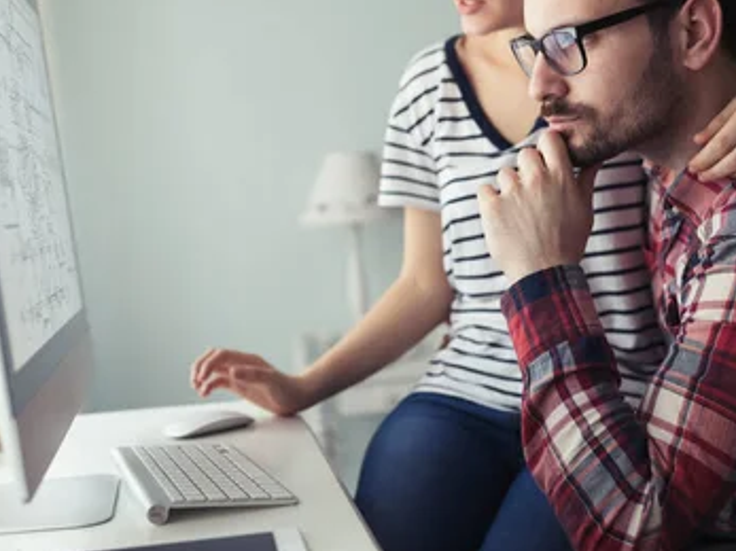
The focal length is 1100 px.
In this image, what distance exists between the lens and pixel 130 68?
3153mm

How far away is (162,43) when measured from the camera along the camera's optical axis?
317 cm

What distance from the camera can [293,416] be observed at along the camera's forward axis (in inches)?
53.5

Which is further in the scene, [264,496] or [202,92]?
[202,92]

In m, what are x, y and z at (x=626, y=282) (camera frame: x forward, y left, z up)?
(1.37, -0.32, -0.01)

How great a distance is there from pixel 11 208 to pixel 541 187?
502 mm

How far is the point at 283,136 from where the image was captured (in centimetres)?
325

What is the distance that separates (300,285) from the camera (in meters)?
3.30

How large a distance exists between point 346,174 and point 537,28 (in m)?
1.91

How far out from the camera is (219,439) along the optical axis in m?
1.24

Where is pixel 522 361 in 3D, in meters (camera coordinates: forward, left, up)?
(1.01, -0.14, -0.08)

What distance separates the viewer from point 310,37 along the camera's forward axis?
3.25 metres

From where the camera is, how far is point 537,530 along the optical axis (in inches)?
46.0

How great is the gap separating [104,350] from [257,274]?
50 cm

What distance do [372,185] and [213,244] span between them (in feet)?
1.78

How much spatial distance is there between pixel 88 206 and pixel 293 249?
0.61 metres

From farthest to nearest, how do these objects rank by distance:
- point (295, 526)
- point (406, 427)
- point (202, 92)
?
1. point (202, 92)
2. point (406, 427)
3. point (295, 526)

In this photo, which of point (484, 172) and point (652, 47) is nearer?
point (652, 47)

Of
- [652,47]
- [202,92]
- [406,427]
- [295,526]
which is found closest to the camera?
[295,526]

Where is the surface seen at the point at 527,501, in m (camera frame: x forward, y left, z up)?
(1.22, -0.17, -0.25)

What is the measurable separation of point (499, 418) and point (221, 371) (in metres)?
0.35

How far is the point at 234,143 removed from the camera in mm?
3233

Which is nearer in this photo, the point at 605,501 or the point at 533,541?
the point at 605,501
